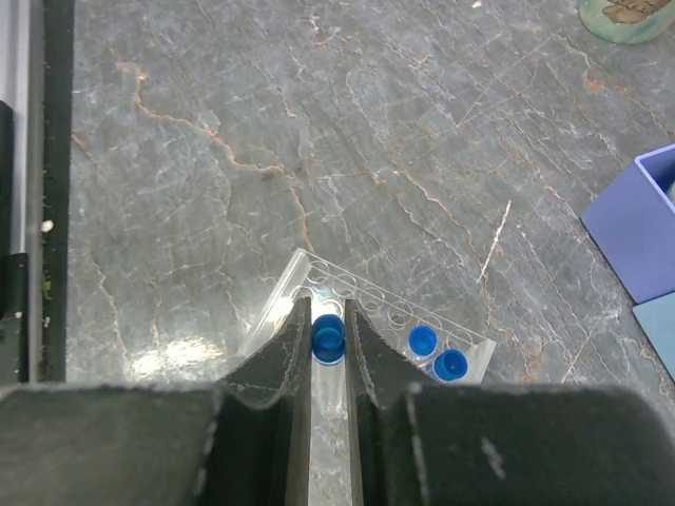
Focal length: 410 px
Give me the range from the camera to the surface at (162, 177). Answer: 328 mm
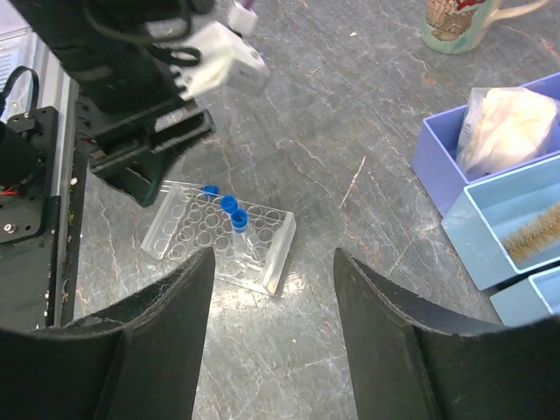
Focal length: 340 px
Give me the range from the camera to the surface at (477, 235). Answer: 271 mm
